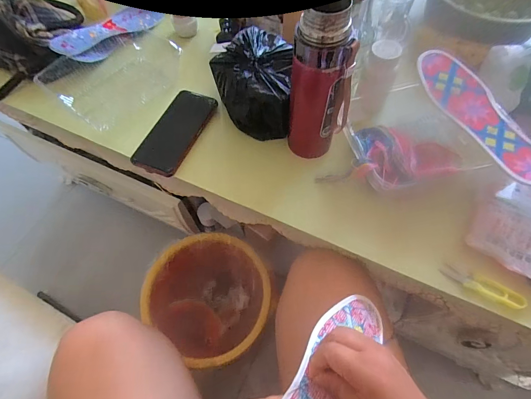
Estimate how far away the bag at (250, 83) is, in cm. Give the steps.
Edges: (254, 26), (255, 139)
True span ≈ 18.3 cm
Span in the image = sqrt((255 - 254)^2 + (139 - 26)^2) = 113 px
Focal length ≈ 300 px
Distance from the camera = focal length * true span / span in the image = 300 * 18.3 / 113 = 48.6 cm
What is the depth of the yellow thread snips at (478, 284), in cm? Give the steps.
Edges: (442, 266), (525, 307)
True span ≈ 11.2 cm
Span in the image = sqrt((525 - 442)^2 + (307 - 266)^2) = 93 px
Distance from the camera = focal length * true span / span in the image = 300 * 11.2 / 93 = 36.1 cm
